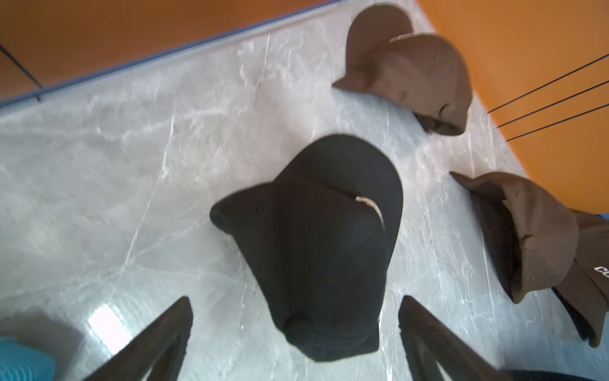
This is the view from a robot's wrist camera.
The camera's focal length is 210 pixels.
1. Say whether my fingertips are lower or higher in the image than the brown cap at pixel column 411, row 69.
Lower
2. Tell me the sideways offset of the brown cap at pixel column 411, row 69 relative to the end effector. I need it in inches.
Right by 5 in
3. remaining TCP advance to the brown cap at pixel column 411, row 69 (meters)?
Around 0.20 m
